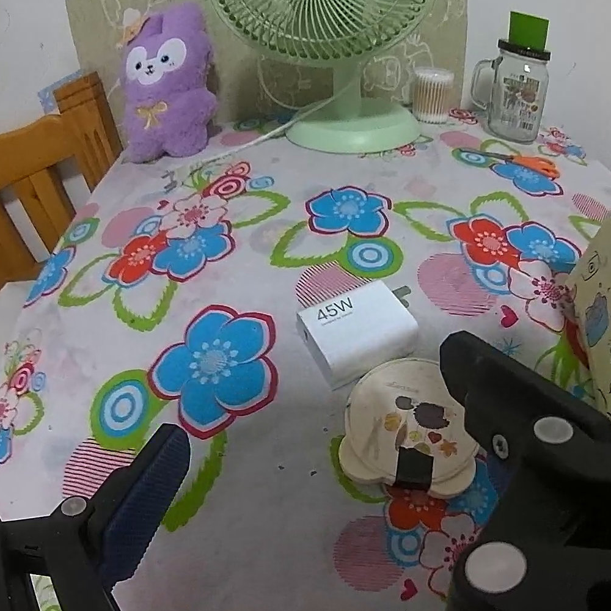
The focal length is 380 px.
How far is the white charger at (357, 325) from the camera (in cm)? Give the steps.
Physical span ≈ 4.6 cm
Edges: (342, 294), (376, 365)
Span in the image = √((376 − 342)² + (365 − 294)²) = 79 px
Depth = focal length × physical span / span in the image = 380 × 4.6 / 79 = 22.1 cm
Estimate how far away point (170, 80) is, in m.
0.360
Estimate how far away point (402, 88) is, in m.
0.499
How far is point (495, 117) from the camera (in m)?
0.420
